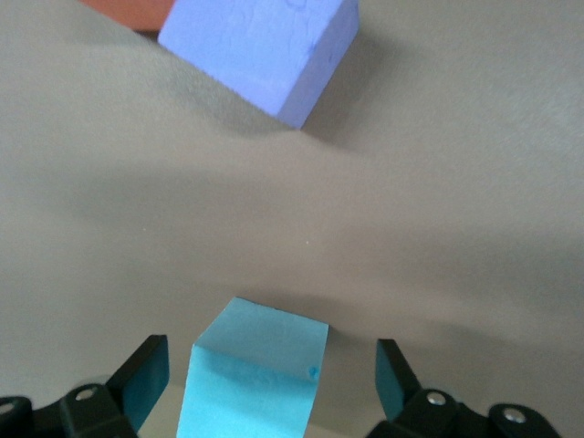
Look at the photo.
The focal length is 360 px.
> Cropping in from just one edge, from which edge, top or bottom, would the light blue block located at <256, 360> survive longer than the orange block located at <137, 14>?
top
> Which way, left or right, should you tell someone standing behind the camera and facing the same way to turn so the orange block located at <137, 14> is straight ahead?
left
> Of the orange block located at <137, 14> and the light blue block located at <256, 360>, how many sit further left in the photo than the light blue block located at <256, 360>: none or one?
one
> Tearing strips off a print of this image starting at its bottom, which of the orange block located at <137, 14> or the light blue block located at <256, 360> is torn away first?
the light blue block
